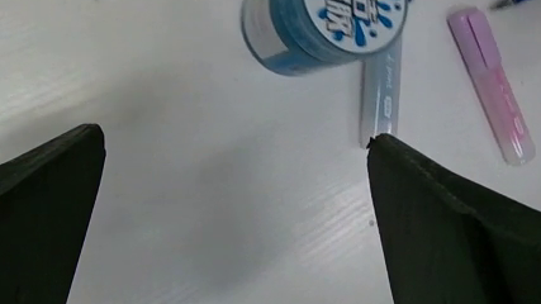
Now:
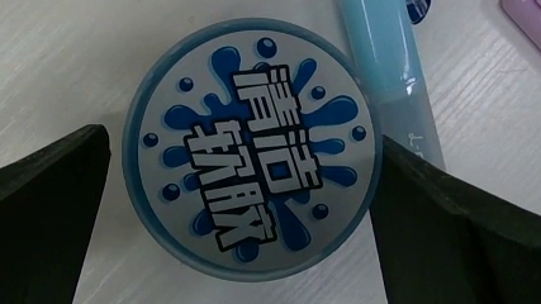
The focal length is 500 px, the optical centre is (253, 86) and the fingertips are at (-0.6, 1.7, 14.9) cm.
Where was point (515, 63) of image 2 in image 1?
[446, 56]
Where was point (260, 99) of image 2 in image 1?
out of view
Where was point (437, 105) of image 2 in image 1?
[403, 61]
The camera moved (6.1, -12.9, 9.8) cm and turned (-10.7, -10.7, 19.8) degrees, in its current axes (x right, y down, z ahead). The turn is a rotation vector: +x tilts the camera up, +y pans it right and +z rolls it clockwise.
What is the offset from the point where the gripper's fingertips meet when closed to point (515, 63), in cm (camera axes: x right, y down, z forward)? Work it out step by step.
Same point in image 1: (446, 56)
Lens distortion: small
Corrected for the turn = (446, 56) rotated by (10.7, 10.7, -19.8) degrees = (530, -137)
Shift in y = -137 - 63 = -200 px
Pixels from centre = -137 - 86 = -223 px
Depth = (focal length * move down - pixels from centre * move ahead) / shift = (500 * (-12.9) - (-223) * 9.8) / (-200) = (-6450 - (-2185.4)) / (-200) = -4264.6 / (-200) = 21.3 cm
Right of the camera = (x - centre x) * depth / focal length = (515 - 253) * 21.3 / 500 = 11.2 cm
Down from the camera = (y - centre y) * depth / focal length = (63 - 86) * 21.3 / 500 = -1.0 cm
From the fingertips = (right, down, depth) - fingertips = (11.2, -1.0, 21.3) - (-0.6, 1.7, 14.9) = (11.8, -2.7, 6.4) cm
Between the fingers? no
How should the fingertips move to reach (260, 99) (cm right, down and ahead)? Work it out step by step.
Same point in image 1: out of view, so can't triangulate
Depth by eye ≈ 12.0 cm
Right of the camera = (x - centre x) * depth / focal length = (260 - 253) * 12.0 / 500 = 0.2 cm
Down from the camera = (y - centre y) * depth / focal length = (99 - 86) * 12.0 / 500 = 0.3 cm
From the fingertips = (right, down, depth) - fingertips = (0.2, 0.3, 12.0) - (-0.6, 1.7, 14.9) = (0.8, -1.4, -2.9) cm
Between the fingers? no
